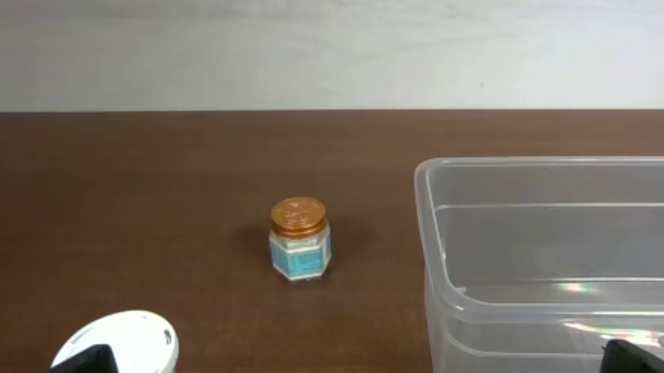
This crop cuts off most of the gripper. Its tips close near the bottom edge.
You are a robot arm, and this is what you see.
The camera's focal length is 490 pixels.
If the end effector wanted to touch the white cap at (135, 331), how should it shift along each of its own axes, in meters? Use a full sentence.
Move the gripper 0.075 m left, 0.041 m down and 0.056 m forward.

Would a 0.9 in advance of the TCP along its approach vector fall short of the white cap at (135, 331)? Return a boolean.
true

